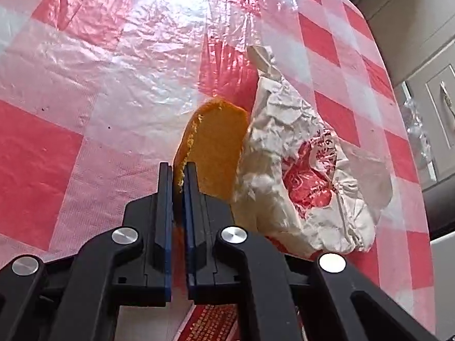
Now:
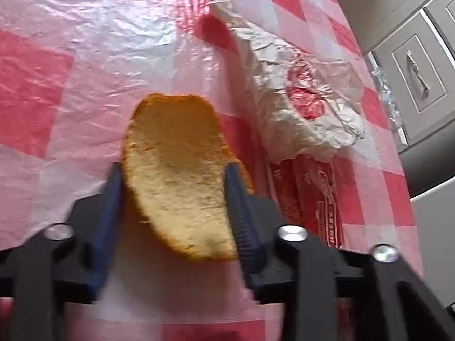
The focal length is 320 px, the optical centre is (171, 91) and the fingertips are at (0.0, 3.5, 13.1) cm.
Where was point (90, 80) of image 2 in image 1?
[99, 161]
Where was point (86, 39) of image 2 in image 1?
[98, 113]
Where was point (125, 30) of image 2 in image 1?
[141, 99]
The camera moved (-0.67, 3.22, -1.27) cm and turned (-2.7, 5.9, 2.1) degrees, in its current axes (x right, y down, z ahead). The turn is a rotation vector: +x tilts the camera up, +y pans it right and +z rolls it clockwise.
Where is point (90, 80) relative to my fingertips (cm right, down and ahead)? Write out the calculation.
Match in image 1: (99, 161)
Lens distortion: small
Corrected for the turn = (99, 161) rotated by (2.7, -5.9, -2.1) degrees = (67, 150)
Disparity in y = 150 - 80 = 70 px
Pixels from centre = 150 - 91 = 59 px
Depth = (focal length * move down - pixels from centre * move ahead) / disparity = (320 * 3.22 - 59 * (-1.27)) / 70 = (1030.4 - (-74.93)) / 70 = 1105.33 / 70 = 15.8 cm
Right of the camera = (x - centre x) * depth / focal length = (90 - 171) * 15.8 / 320 = -4.0 cm
Down from the camera = (y - centre y) * depth / focal length = (80 - 91) * 15.8 / 320 = -0.5 cm
From the fingertips = (right, down, depth) - fingertips = (-4.0, -0.5, 15.8) - (0.0, 3.5, 13.1) = (-4.0, -4.0, 2.7) cm
If I closed now, would that point be between the fingertips? no
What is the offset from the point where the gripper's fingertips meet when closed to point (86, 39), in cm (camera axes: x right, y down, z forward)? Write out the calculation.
Match in image 1: (98, 113)
Lens distortion: small
Corrected for the turn = (98, 113) rotated by (2.7, -5.9, -2.1) degrees = (63, 102)
Disparity in y = 102 - 39 = 63 px
Pixels from centre = 102 - 91 = 11 px
Depth = (focal length * move down - pixels from centre * move ahead) / disparity = (320 * 3.22 - 11 * (-1.27)) / 63 = (1030.4 - (-13.97)) / 63 = 1044.37 / 63 = 16.6 cm
Right of the camera ~ -4.5 cm
Down from the camera ~ -2.8 cm
From the fingertips = (right, down, depth) - fingertips = (-4.5, -2.8, 16.6) - (0.0, 3.5, 13.1) = (-4.5, -6.3, 3.5) cm
If I closed now, would that point be between the fingertips? no
